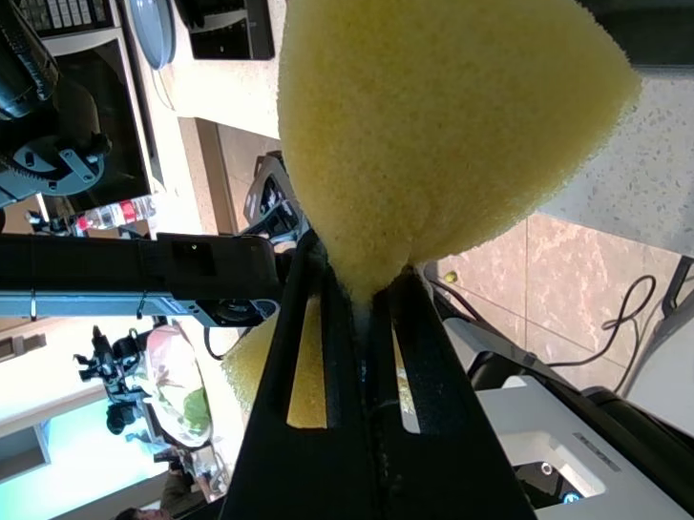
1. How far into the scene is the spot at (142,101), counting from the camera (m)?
1.52 m
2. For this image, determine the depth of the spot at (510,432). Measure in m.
0.47 m
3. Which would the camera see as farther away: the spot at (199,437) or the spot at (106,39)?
the spot at (199,437)
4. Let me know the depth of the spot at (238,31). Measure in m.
0.86 m
